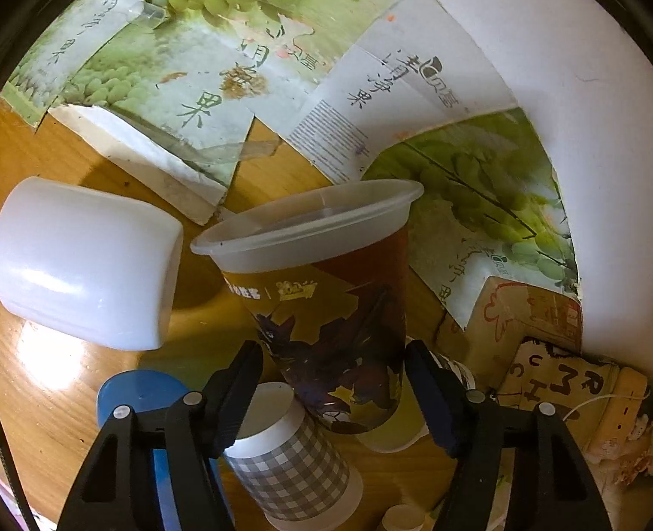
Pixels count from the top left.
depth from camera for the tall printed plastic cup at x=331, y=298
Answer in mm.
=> 76 millimetres
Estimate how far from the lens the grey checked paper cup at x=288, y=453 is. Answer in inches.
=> 3.8 inches
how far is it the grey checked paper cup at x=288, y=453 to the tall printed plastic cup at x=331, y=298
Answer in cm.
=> 8.1 centimetres
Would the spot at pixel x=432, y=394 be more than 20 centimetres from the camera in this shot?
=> nope
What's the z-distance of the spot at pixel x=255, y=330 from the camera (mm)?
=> 139 millimetres
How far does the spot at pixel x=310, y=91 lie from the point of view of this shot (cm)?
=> 12.9 centimetres
